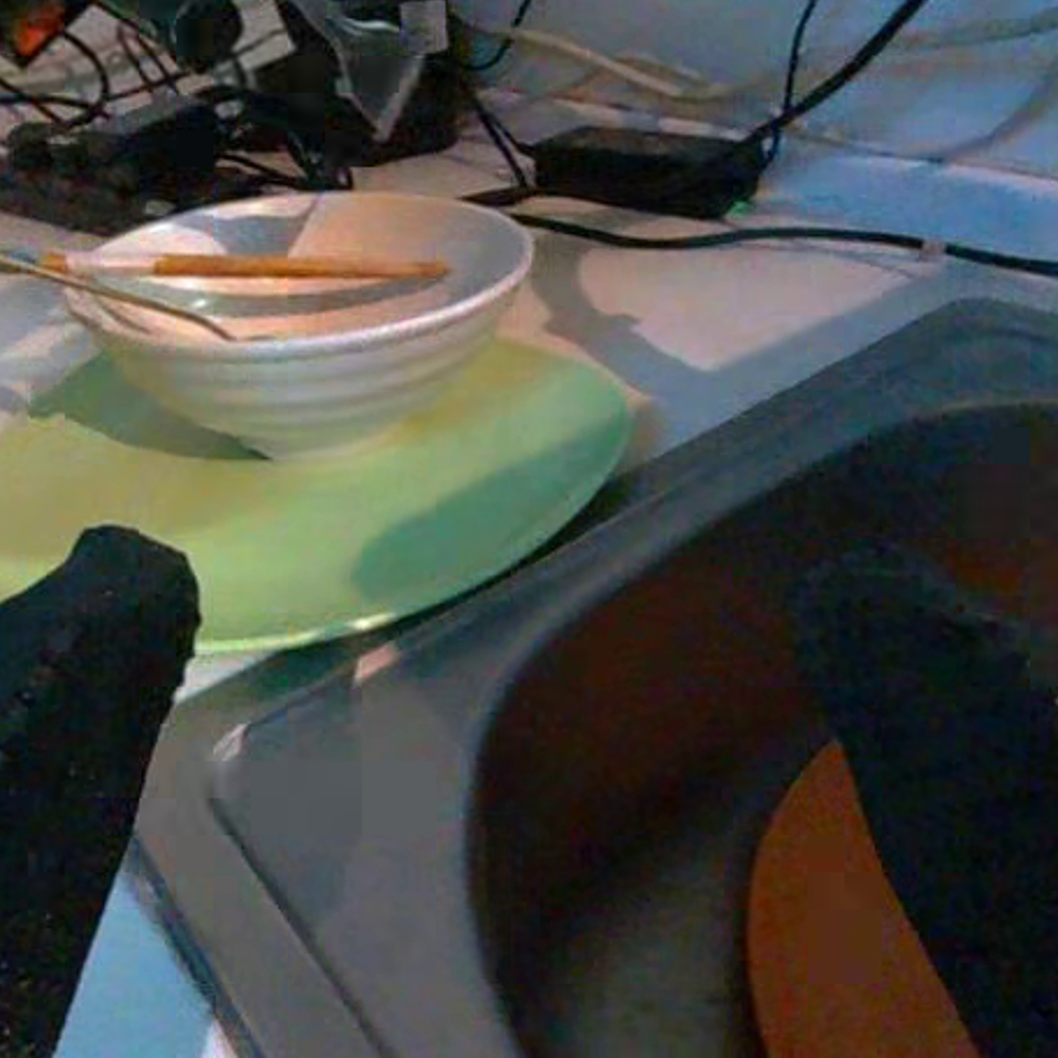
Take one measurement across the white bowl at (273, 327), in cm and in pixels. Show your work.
Physical size ≈ 12.7 cm
Edges: (103, 346), (511, 301)
Size in the image = √((511 - 103)² + (346 - 301)²) = 410 px
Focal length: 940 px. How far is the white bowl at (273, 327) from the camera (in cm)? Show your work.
Distance from the camera = focal length × physical size / size in the image = 940 × 12.7 / 410 = 29.1 cm
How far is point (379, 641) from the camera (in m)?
0.252
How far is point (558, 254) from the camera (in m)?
0.493
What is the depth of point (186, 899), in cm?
19.1
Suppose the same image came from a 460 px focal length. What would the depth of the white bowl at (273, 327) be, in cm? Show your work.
Distance from the camera = focal length × physical size / size in the image = 460 × 12.7 / 410 = 14.2 cm
